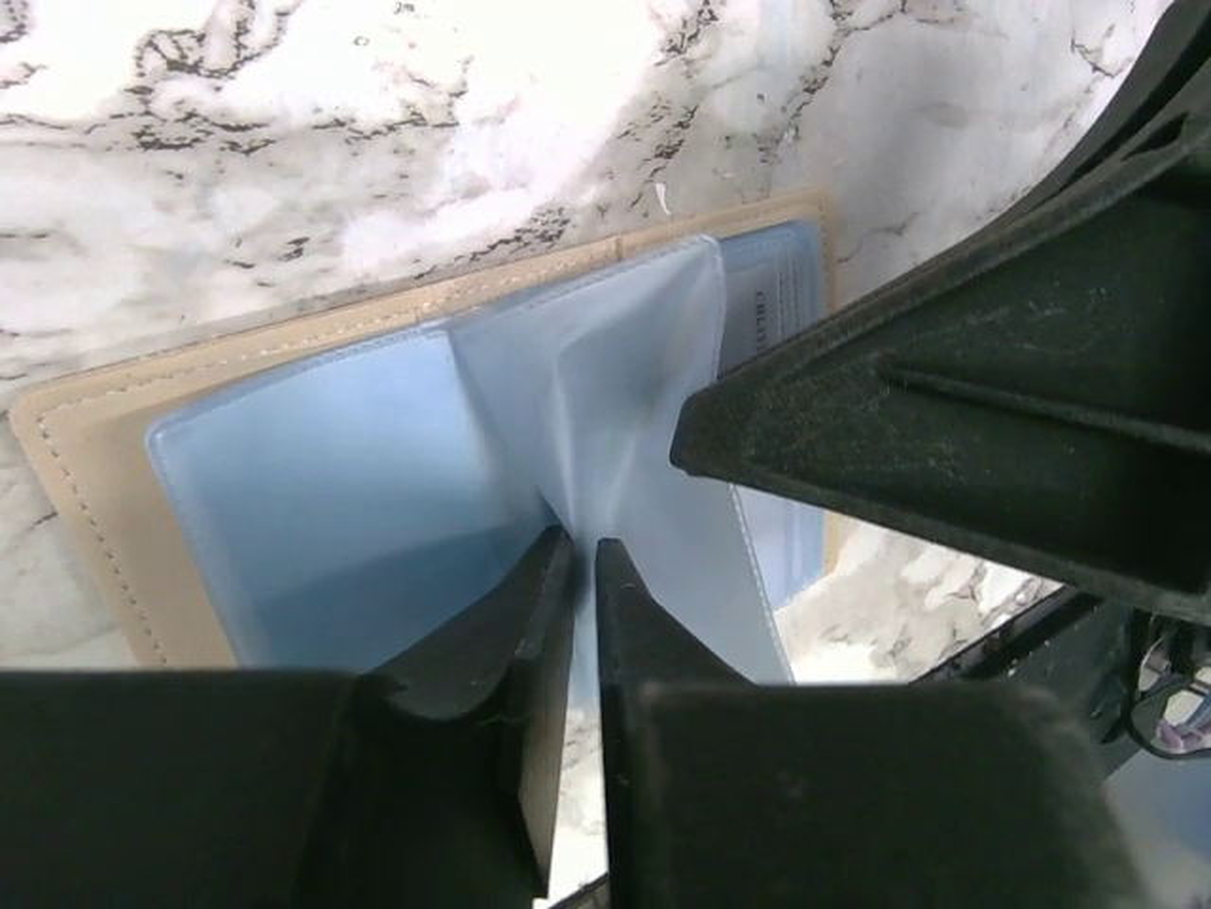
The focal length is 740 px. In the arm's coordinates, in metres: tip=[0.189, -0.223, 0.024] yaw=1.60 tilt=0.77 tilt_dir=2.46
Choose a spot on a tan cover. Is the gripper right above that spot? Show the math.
Tan cover: at (76, 493)
Going straight down, the gripper lands at: (567, 548)
Offset right in the picture ≈ -0.080 m
Offset up in the picture ≈ 0.026 m
Picture right, in the arm's axes = (cos(yaw), sin(yaw)) = (cos(1.60), sin(1.60)) = (-0.029, 1.000)
Picture up, in the arm's axes = (-sin(yaw), cos(yaw)) = (-1.000, -0.029)
Move = offset right × picture right + offset up × picture up = -0.080 × (-0.029, 1.000) + 0.026 × (-1.000, -0.029) = (-0.024, -0.081) m
Target = tip + move = (0.189, -0.223) + (-0.024, -0.081) = (0.165, -0.304) m
Length of the move = √((-0.024)² + (-0.081)²) = 0.084 m
Lined up (within 0.02 m)? 0.084 ≥ 0.02, so no
